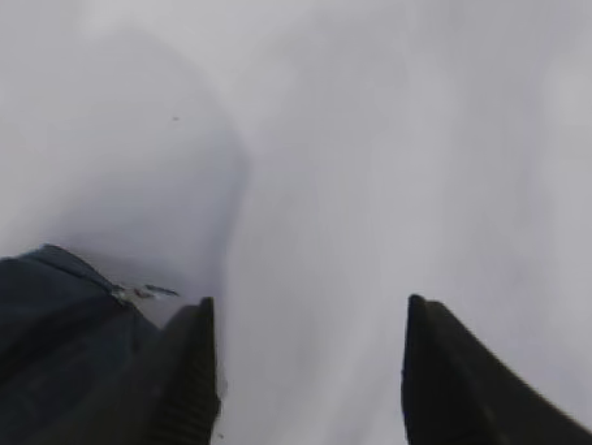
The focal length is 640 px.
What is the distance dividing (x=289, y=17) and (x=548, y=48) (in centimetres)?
14.9

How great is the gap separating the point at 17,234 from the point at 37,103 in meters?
0.074

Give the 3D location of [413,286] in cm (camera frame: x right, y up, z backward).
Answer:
(6.4, -3.5, -34.9)

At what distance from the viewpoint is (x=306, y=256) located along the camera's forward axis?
1.156 ft

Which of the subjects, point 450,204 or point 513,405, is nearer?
point 513,405

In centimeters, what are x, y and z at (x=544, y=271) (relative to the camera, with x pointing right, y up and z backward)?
(13.6, -2.7, -34.9)

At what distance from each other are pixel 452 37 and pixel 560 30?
0.203 ft

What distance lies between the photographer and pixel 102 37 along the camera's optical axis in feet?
1.206

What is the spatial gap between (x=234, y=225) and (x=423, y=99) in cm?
12.8

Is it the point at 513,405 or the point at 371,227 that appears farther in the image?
the point at 371,227

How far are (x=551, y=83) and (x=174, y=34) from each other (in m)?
0.216

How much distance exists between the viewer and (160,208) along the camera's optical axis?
0.356 metres

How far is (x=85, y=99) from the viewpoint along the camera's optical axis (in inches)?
14.31

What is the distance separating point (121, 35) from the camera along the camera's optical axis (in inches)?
14.48

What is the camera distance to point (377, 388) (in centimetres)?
34.4

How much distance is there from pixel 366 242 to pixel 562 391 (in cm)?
13.1

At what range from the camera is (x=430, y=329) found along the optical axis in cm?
10.3

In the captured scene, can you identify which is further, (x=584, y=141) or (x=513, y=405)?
(x=584, y=141)

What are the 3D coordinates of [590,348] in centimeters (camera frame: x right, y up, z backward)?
(15.9, -6.8, -34.4)

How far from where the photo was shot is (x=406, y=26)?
0.365m

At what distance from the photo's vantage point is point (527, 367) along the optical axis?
34.4 cm
